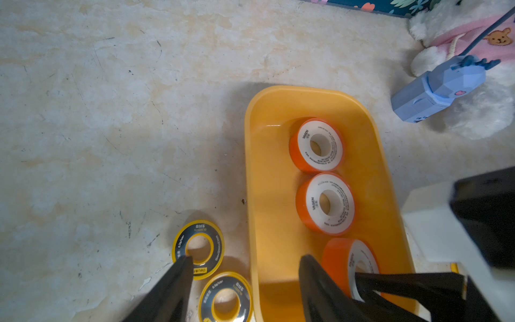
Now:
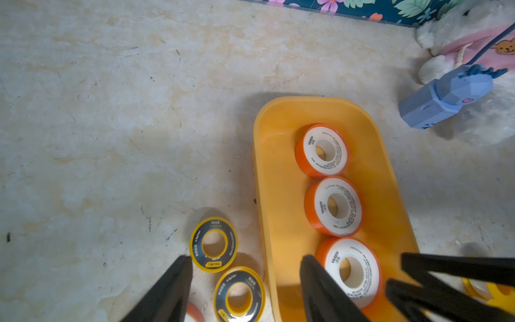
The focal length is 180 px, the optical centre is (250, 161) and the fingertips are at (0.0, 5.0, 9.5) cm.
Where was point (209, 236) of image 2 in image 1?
[194, 241]
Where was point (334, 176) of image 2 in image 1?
[328, 172]
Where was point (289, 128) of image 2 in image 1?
[283, 121]
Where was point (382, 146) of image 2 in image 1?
[377, 140]
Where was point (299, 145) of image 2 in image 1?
[293, 138]
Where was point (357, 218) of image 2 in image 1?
[349, 216]
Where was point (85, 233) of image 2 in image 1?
[58, 242]
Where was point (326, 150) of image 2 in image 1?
[320, 145]
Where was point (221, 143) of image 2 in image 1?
[206, 140]
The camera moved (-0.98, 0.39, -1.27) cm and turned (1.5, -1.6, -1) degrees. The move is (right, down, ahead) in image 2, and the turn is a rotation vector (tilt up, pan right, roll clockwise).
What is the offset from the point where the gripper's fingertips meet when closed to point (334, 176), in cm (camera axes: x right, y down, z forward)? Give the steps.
In image 1: (328, 172)
Lens distortion: small
Without the rotation = (328, 172) rotated by (-1.5, 1.6, 1) degrees = (334, 178)
Shift in y = 178 - 176 = 2 px, too small to triangulate
Depth ≈ 23.5 cm
Right of the camera = (x - centre x) · depth / focal length = (334 - 250) · 23.5 / 180 = 11.0 cm
Down from the camera = (y - centre y) · depth / focal length = (176 - 161) · 23.5 / 180 = 2.0 cm
From the fingertips = (right, down, depth) - fingertips = (11.0, 2.0, 23.5) - (0.0, 5.0, 9.5) = (11.0, -3.0, 14.0) cm
Between the fingers? no
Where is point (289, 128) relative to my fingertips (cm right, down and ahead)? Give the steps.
In image 1: (283, 121)
Lens distortion: small
Without the rotation = (283, 121) rotated by (-1.5, 1.6, 1) degrees = (289, 126)
Shift in y = 126 - 128 = -2 px, too small to triangulate
Depth ≈ 26.2 cm
Right of the camera ≈ 5.7 cm
Down from the camera ≈ -4.4 cm
From the fingertips = (right, down, depth) - fingertips = (5.7, -4.4, 26.2) - (0.0, 5.0, 9.5) = (5.7, -9.4, 16.7) cm
Between the fingers? no
